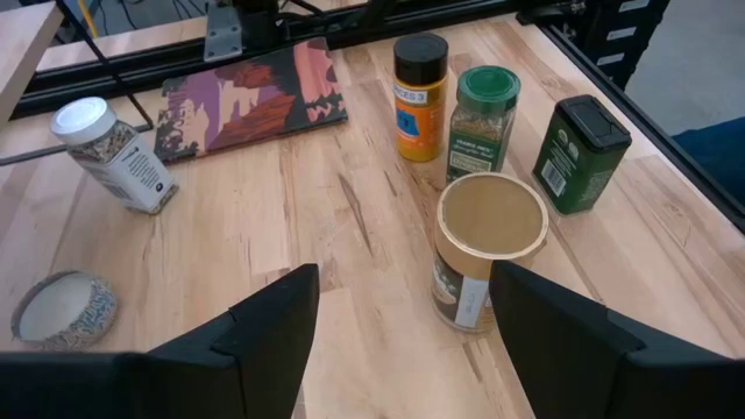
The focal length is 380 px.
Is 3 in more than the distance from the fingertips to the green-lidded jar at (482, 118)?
No
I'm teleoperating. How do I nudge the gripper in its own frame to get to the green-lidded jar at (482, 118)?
Right 2.6 in, then up 1.1 in, then forward 7.3 in
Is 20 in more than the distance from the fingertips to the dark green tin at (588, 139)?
Yes
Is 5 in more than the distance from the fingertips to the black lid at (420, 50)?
No
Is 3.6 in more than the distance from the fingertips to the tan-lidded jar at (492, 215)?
No
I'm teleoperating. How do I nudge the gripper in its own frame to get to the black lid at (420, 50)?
Right 1.0 in, then up 2.9 in, then forward 8.9 in
